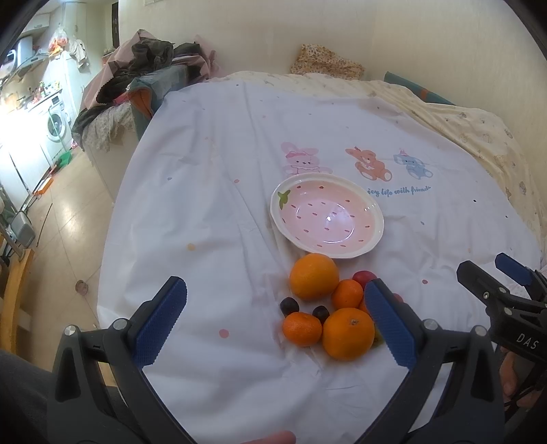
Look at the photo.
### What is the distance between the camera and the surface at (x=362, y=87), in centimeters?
104.3cm.

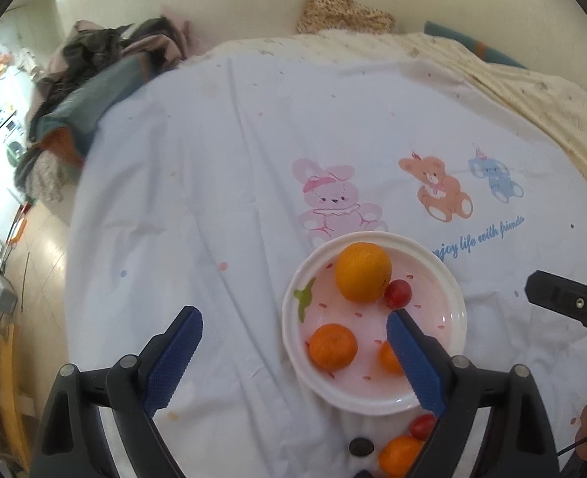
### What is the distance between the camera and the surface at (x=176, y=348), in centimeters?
8.2cm.

